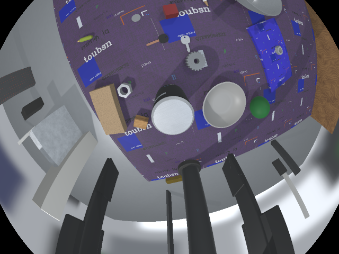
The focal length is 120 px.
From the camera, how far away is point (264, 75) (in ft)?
0.795

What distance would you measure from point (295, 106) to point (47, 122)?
183.5 cm

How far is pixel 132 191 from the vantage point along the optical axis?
1897 millimetres

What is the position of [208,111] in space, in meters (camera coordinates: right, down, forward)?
(0.104, -0.042, 0.296)

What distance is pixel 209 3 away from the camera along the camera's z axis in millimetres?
148

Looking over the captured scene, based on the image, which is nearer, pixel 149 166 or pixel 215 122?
pixel 215 122

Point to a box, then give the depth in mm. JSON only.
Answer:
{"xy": [108, 109], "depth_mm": 265}

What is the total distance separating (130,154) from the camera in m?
0.386

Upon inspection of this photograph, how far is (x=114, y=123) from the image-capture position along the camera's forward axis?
11.29 inches

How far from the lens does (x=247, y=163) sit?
159.6cm

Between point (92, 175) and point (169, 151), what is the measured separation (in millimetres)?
2074

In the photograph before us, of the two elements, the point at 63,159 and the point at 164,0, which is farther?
the point at 63,159

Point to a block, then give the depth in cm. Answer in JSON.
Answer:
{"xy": [141, 122], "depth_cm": 29.1}

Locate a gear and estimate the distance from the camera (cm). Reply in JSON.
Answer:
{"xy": [199, 61], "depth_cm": 22.1}

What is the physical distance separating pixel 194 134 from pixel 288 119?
0.484 metres

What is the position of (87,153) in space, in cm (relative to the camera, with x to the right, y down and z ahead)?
(-89.5, 28.5, 101.3)

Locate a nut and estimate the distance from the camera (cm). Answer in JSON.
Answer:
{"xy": [122, 93], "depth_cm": 26.2}

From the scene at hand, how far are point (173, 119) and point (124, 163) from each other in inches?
58.43

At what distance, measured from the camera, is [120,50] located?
21.4cm

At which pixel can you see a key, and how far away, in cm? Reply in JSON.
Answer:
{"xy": [160, 39], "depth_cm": 20.5}

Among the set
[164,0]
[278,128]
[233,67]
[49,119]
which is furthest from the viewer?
[49,119]

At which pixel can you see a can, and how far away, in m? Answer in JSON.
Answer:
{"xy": [172, 111], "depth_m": 0.185}

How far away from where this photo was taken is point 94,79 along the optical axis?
24.4cm
